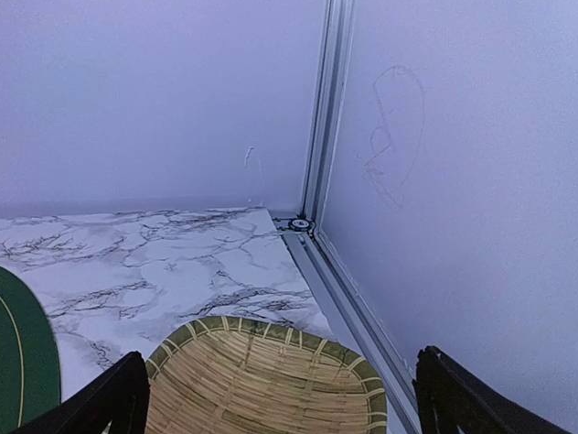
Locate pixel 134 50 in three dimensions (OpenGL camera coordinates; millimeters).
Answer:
(-212, 229, -357)

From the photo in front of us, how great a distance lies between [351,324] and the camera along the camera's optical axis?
32.7cm

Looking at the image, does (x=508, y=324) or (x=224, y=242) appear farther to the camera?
(x=224, y=242)

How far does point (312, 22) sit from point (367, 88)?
0.143 metres

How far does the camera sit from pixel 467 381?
2.74 inches

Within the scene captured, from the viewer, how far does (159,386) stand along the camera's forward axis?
0.599ft

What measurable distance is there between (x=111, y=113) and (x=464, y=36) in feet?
1.455

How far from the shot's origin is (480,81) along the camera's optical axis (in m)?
0.204

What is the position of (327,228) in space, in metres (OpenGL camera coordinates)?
(0.062, -0.018, -0.502)

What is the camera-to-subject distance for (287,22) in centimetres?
39.7

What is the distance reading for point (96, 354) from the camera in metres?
0.219

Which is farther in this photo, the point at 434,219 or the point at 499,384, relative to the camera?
the point at 434,219

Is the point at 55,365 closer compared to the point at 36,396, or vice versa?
the point at 36,396

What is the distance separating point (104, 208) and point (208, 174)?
0.585ft

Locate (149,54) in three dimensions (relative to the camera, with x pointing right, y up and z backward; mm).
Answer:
(-192, 224, -366)

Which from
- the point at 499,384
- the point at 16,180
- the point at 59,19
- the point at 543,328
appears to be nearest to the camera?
the point at 543,328

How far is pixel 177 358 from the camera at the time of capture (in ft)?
0.676

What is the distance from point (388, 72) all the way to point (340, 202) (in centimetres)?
20.1

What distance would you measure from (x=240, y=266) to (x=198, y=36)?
31.6cm

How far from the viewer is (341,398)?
0.199 m

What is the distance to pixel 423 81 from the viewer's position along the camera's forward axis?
0.270 meters

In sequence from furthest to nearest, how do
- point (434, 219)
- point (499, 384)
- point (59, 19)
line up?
point (59, 19) > point (434, 219) > point (499, 384)

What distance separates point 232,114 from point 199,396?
37.5 cm
